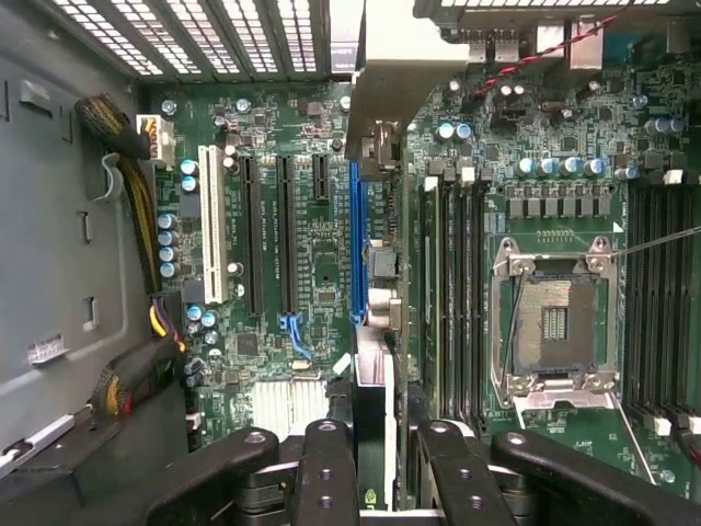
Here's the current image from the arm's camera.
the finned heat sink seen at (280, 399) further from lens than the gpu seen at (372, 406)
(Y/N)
Y

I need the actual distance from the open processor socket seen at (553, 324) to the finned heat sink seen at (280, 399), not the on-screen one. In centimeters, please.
around 16.7 centimeters

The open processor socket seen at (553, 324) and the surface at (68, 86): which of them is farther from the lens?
the open processor socket seen at (553, 324)

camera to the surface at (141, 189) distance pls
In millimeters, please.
around 224 millimeters

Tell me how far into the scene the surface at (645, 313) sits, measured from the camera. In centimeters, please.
around 25.3 centimeters

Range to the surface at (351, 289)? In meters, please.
around 0.250 meters

